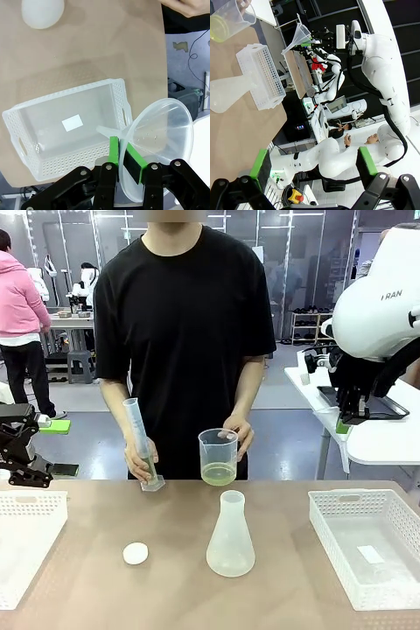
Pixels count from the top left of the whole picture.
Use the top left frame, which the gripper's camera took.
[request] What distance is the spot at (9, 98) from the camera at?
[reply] Looks like 364 millimetres.
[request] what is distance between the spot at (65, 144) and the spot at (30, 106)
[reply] About 149 millimetres apart.
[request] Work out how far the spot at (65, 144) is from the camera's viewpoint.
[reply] 443 millimetres.
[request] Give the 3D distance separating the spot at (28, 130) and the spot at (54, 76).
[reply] Estimated: 166 millimetres.
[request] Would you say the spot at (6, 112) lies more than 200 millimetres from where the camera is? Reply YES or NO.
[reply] YES.
